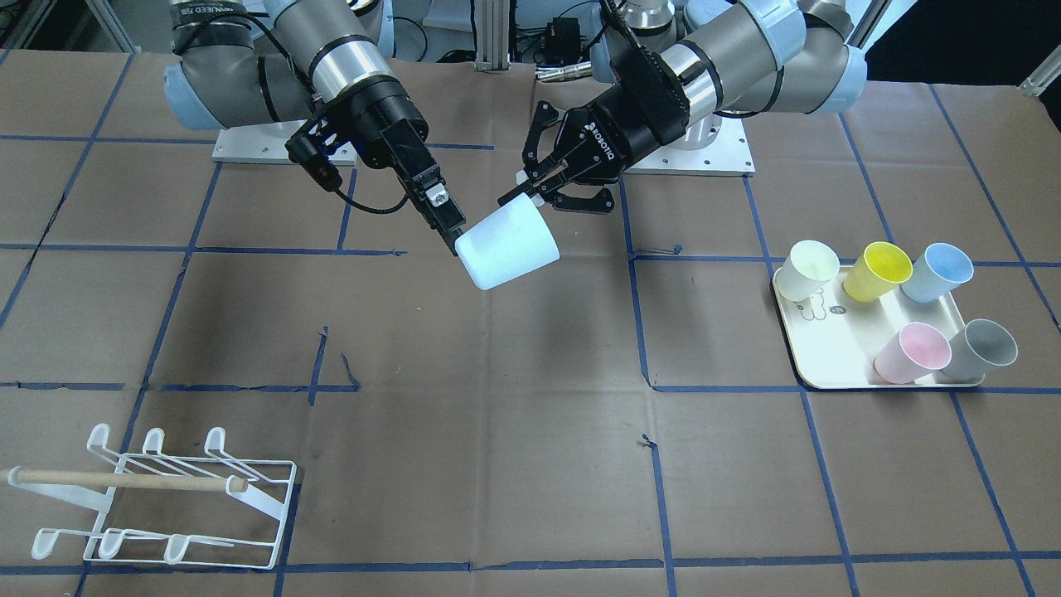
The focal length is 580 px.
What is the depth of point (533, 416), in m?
0.84
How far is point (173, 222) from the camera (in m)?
0.98
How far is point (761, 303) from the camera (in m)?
0.95
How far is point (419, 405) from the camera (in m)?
0.83
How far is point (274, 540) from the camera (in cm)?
73.3
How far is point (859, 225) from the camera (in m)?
1.04
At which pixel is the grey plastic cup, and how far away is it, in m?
(981, 344), 0.878 m
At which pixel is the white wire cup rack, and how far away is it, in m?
(211, 509), 0.749 m
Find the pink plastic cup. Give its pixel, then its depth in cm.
(918, 350), 87.3 cm
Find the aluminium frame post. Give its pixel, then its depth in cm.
(492, 17), 109.2 cm
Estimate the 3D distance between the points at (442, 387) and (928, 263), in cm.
79.6
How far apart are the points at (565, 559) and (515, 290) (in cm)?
40.7
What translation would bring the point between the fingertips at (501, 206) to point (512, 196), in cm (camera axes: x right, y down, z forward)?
1.1, -0.9, -0.6
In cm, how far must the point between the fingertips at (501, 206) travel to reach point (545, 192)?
4.6
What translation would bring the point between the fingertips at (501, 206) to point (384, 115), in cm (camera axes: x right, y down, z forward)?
-11.0, -8.1, -2.5
